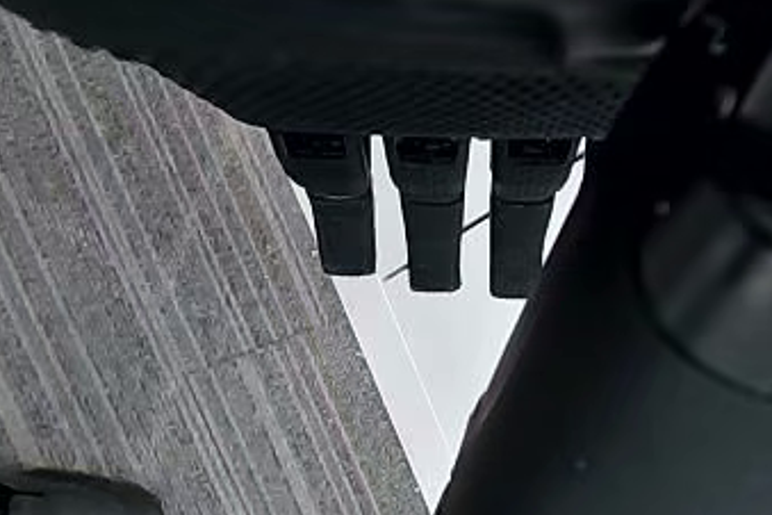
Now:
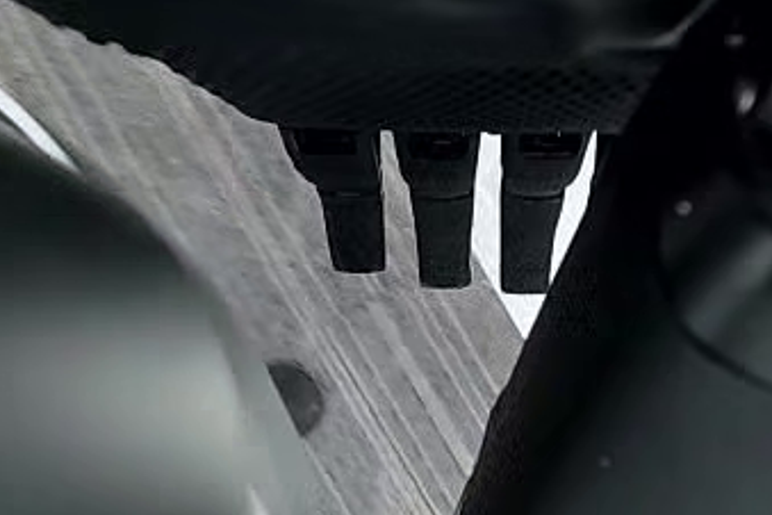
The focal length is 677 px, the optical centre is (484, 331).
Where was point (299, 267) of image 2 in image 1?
[170, 313]
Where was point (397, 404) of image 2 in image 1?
[253, 462]
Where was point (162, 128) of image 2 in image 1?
[40, 149]
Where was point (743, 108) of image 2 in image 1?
on the gripper
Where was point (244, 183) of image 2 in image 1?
[123, 219]
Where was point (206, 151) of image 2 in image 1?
[86, 180]
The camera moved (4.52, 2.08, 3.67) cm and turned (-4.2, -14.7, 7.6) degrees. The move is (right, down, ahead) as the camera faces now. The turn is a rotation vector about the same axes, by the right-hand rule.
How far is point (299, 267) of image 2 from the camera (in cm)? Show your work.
In image 1: (170, 313)
Lens distortion: small
Corrected for the turn = (170, 313) rotated by (4.2, 14.7, -7.6) degrees = (359, 294)
Disparity in x = 359 - 299 = 60 px
Pixels from centre = 359 - 484 = -125 px
Depth = (focal length * move right - pixels from centre * move ahead) / disparity = (677 * 4.52 - (-125) * 3.67) / 60 = (3060.04 - (-458.75)) / 60 = 3518.79 / 60 = 58.6 cm
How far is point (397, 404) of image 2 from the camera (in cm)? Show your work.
In image 1: (253, 462)
Lens distortion: small
Corrected for the turn = (253, 462) rotated by (4.2, 14.7, -7.6) degrees = (451, 422)
Disparity in x = 451 - 397 = 54 px
Pixels from centre = 451 - 484 = -33 px
Depth = (focal length * move right - pixels from centre * move ahead) / disparity = (677 * 4.52 - (-33) * 3.67) / 54 = (3060.04 - (-121.11)) / 54 = 3181.15 / 54 = 58.9 cm
